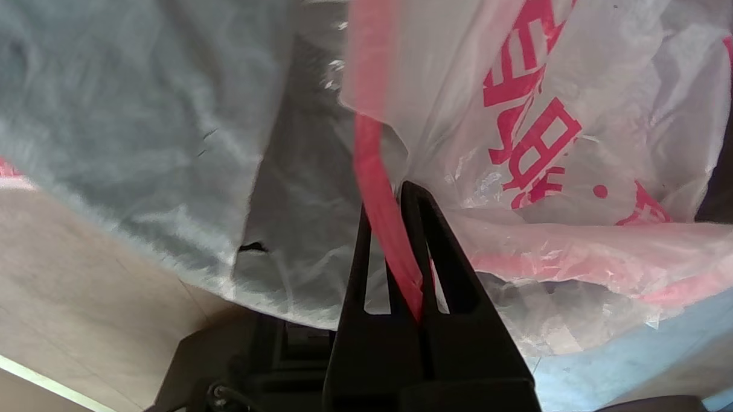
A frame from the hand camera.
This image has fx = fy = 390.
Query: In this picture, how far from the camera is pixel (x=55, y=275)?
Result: That's 57.3 centimeters.
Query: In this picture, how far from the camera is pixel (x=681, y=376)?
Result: Maybe 86.9 centimeters.
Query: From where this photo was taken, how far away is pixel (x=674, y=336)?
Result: That's 74.5 centimeters.
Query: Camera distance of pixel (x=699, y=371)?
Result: 84.5 centimeters.
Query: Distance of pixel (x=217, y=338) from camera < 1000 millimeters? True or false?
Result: True
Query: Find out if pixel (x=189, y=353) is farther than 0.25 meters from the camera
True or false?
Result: True
